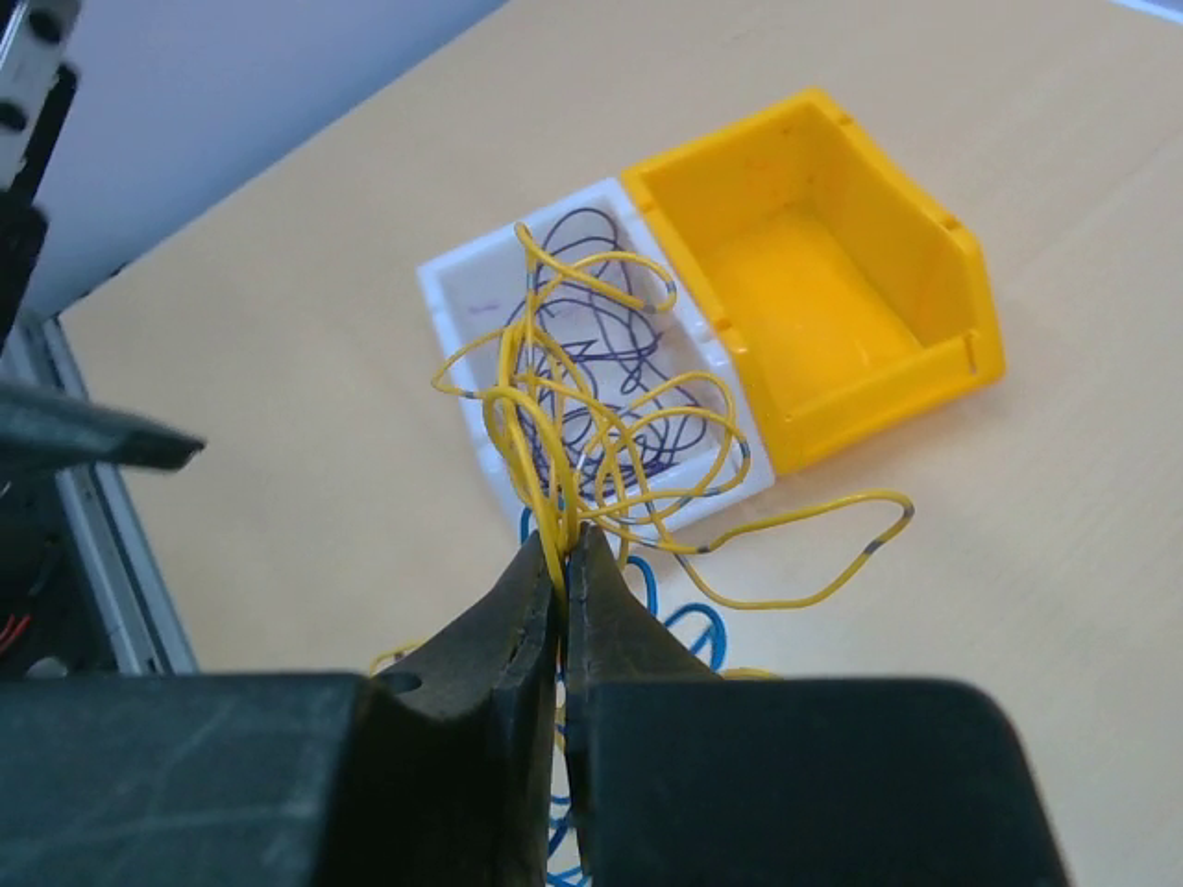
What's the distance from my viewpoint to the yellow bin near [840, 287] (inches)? 16.4 in
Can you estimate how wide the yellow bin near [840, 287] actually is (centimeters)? 11.8 cm
